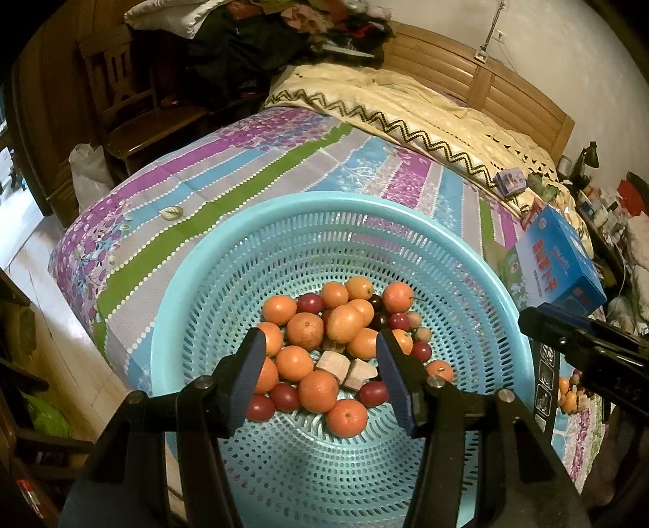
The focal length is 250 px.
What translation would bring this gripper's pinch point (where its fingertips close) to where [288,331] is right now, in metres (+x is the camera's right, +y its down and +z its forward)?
(-0.036, 0.028, 0.123)

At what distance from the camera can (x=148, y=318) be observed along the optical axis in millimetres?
236

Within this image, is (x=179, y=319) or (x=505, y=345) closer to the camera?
(x=179, y=319)

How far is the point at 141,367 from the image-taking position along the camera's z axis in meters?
0.203

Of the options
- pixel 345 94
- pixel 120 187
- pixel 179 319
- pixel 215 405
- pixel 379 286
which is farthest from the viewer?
pixel 345 94

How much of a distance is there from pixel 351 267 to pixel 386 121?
596 millimetres

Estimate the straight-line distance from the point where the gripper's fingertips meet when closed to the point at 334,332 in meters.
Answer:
0.115

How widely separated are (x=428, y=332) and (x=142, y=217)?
45.3 centimetres

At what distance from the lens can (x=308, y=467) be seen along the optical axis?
0.603 ft

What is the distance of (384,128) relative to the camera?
0.676 metres

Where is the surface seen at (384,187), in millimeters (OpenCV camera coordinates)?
(130, -181, 508)

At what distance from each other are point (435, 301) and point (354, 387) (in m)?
0.156

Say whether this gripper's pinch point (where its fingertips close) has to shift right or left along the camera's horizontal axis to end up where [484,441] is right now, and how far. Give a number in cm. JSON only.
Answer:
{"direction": "right", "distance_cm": 5.2}

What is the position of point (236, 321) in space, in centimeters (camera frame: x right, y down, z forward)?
(-9.2, 5.3, 24.9)

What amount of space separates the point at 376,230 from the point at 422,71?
1.635 meters

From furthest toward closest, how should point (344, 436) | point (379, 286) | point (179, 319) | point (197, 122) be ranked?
point (197, 122) > point (379, 286) > point (344, 436) > point (179, 319)

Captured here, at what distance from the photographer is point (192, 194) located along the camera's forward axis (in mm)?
374

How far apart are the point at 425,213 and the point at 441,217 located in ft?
0.125

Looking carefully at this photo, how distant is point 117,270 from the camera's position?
25.2 cm

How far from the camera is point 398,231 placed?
0.973 ft

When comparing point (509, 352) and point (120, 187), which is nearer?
point (509, 352)

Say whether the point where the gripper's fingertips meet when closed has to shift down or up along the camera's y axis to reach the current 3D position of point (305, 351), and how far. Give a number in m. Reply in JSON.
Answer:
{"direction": "down", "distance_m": 0.047}

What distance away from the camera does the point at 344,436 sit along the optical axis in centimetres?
19.8

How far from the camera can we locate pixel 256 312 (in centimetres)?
27.0

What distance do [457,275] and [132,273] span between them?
16.45 inches

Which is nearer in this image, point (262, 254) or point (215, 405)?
point (215, 405)

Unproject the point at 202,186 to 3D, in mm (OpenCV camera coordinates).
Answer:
(-218, -151, 392)
